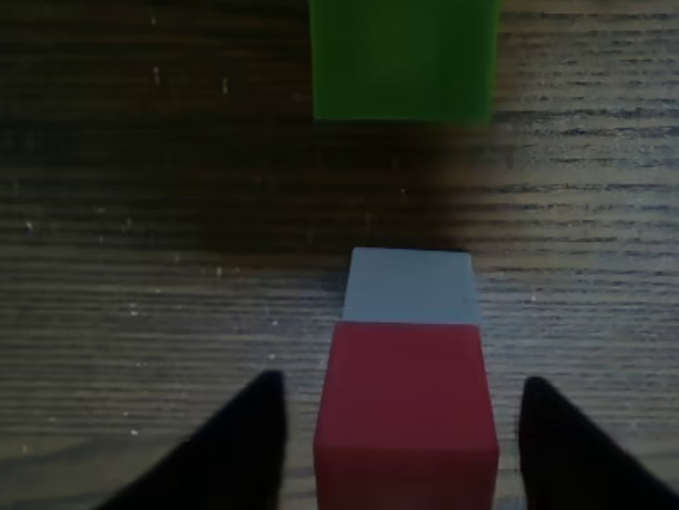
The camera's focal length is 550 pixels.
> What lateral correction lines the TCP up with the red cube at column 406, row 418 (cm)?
right 0.2cm
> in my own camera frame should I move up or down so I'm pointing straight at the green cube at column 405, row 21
up
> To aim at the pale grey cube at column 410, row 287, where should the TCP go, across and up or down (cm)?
right 0.1cm and up 1.2cm
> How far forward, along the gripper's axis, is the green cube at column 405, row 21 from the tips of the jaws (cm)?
1.0cm
